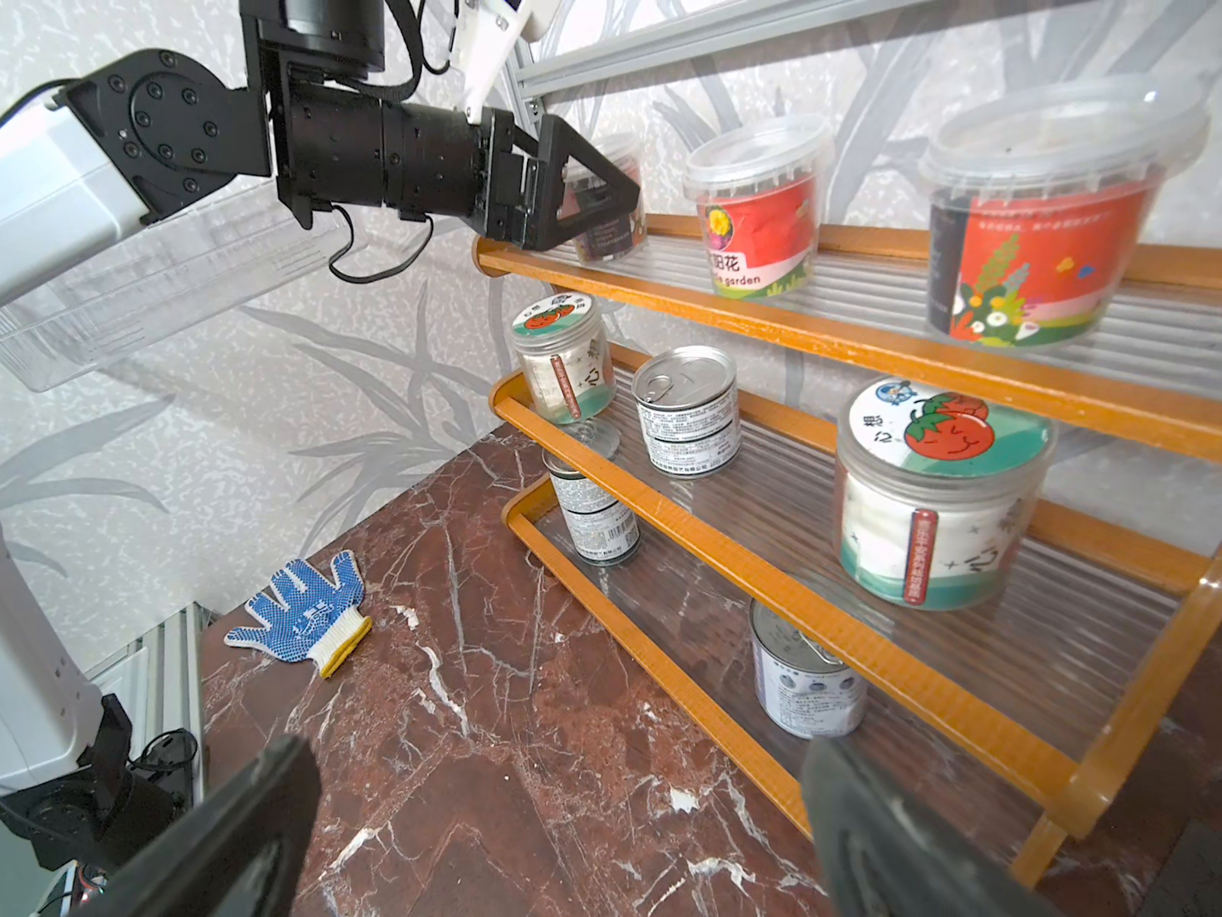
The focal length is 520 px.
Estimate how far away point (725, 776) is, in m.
0.379
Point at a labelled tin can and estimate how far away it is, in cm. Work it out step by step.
Location: (811, 689)
Opposite edges: (753, 652), (856, 726)
Size in the image = √((856 − 753)² + (726 − 652)²) = 127 px
True size ≈ 8.8 cm
Depth = focal length × true size ÷ size in the image = 520 × 8.8 ÷ 127 = 36.0 cm
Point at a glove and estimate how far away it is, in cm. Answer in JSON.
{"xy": [311, 622], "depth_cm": 61.8}
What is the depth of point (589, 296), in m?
0.465
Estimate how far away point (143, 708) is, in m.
0.607
